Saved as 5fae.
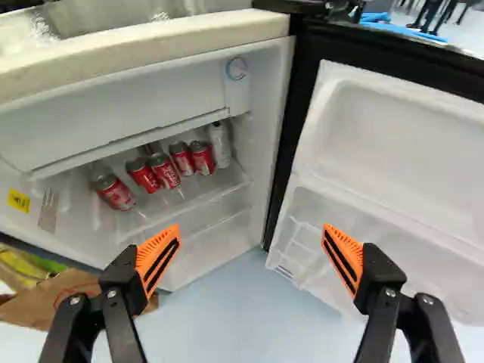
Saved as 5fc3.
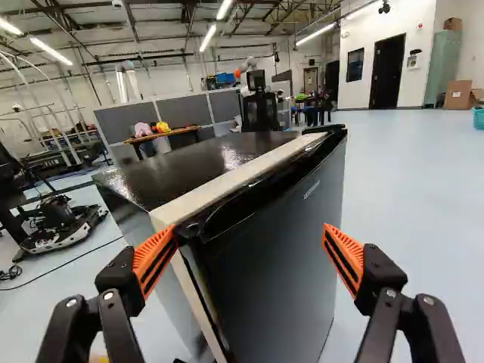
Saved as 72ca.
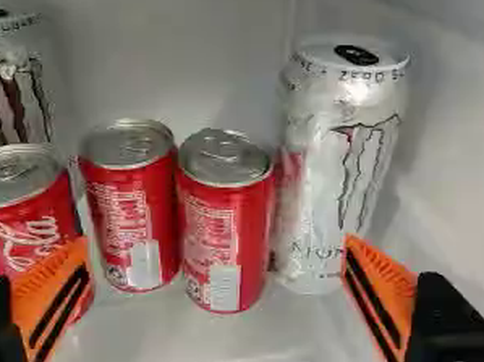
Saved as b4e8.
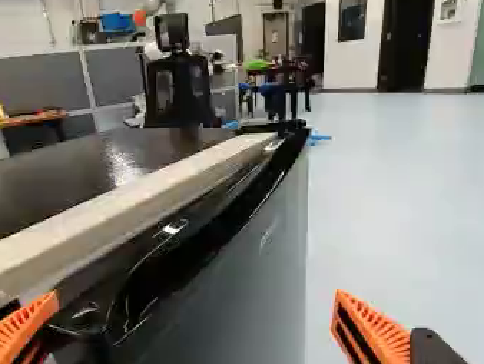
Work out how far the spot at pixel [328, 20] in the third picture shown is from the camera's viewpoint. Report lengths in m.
0.296m.

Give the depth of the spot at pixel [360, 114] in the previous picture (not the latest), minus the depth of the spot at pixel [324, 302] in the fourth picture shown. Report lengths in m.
-1.154m.

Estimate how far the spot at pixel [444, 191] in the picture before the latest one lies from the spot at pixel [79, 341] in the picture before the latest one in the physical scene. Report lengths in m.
0.352m.

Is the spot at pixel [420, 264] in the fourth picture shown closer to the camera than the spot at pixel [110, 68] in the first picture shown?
Nope.

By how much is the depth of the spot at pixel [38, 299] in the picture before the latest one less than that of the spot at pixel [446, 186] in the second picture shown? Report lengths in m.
1.397m.

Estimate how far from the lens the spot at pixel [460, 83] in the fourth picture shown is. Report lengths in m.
6.297m.

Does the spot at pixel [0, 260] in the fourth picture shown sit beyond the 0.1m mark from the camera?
Yep.

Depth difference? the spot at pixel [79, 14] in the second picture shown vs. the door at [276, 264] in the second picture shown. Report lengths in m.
3.676m.

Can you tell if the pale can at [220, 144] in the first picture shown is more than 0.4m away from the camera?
Yep.

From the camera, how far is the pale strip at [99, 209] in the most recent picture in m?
0.260m.

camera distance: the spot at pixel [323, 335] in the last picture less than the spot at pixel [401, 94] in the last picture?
Yep.

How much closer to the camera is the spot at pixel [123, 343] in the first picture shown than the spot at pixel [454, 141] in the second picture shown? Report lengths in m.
2.401m.

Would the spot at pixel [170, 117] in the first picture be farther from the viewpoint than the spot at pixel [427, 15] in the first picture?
Nope.

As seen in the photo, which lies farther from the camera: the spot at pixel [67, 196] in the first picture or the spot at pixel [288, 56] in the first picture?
The spot at pixel [67, 196] in the first picture.

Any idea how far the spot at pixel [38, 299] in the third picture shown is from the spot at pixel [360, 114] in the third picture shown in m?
0.156m.

